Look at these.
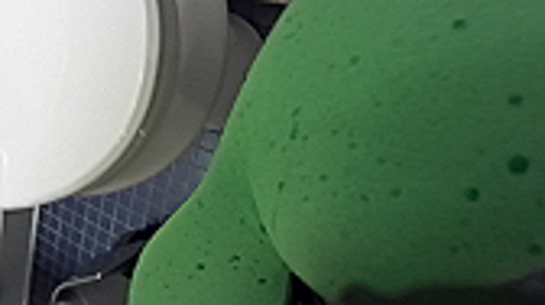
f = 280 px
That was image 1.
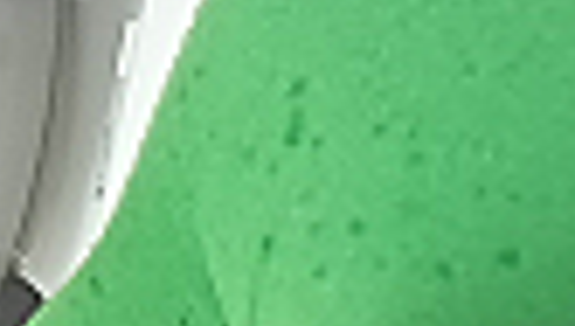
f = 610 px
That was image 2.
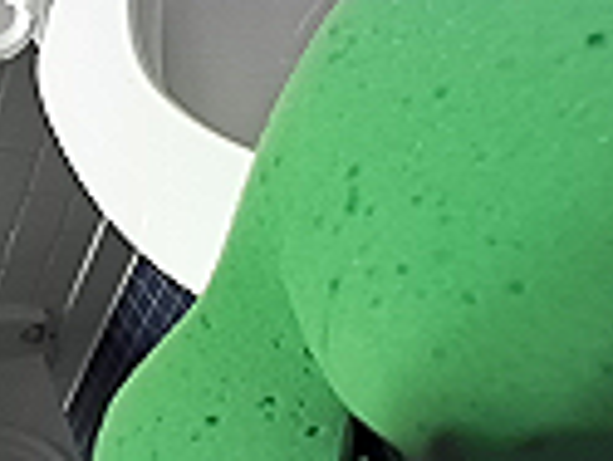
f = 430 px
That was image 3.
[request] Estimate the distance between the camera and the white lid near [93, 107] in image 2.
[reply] That's 41.0 cm.
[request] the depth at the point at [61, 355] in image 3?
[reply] Roughly 100.6 cm.
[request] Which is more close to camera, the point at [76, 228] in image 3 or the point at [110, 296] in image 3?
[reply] The point at [76, 228] in image 3 is in front.
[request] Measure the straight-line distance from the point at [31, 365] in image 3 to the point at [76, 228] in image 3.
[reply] About 31.9 cm apart.
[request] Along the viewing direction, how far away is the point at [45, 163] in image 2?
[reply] Around 43.1 cm.
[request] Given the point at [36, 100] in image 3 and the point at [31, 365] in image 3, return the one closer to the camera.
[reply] It looks like the point at [36, 100] in image 3 is nearer.
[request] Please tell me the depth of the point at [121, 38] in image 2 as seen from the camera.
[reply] Looks like 40.2 cm.
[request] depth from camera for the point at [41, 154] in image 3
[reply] Roughly 71.0 cm from the viewpoint.
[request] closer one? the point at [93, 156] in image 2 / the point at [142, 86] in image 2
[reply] The point at [142, 86] in image 2 is nearer the lens.
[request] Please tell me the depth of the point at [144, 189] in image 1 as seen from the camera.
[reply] It's about 79.8 cm away.
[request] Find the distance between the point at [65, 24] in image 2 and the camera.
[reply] 43.0 cm, roughly.
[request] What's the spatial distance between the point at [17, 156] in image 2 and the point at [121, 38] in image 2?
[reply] approx 11.0 cm
